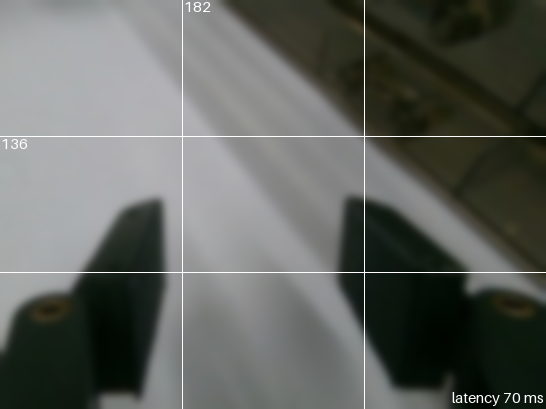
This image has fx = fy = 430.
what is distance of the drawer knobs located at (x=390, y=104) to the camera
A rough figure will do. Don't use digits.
Fourteen centimetres.
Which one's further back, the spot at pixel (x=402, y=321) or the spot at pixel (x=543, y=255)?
The spot at pixel (x=543, y=255).
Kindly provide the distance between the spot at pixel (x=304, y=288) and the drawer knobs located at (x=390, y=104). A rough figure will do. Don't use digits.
Seven centimetres.
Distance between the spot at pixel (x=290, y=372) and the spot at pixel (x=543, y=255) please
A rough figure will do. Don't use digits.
Eight centimetres.
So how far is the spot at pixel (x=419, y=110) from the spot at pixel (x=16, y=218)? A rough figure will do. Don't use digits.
Thirteen centimetres.
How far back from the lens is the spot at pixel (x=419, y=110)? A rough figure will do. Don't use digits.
Fourteen centimetres.
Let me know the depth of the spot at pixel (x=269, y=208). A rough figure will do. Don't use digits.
Fourteen centimetres.
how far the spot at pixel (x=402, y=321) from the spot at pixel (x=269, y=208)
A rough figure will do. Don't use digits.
Seven centimetres.
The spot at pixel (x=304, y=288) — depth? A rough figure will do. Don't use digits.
Twelve centimetres.
